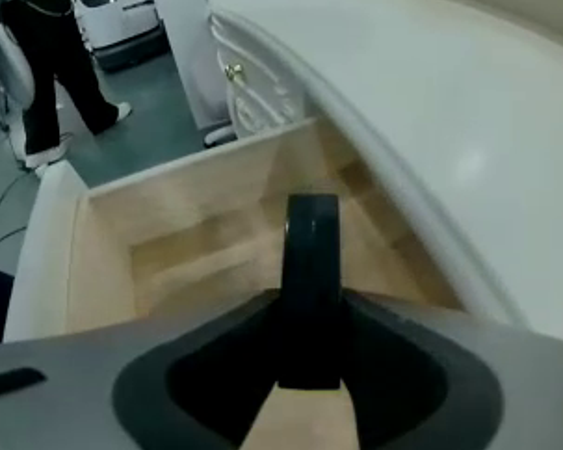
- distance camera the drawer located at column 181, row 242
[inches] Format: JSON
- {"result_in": 10.4}
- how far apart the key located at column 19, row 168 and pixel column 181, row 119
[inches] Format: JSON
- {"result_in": null}
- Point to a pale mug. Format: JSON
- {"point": null}
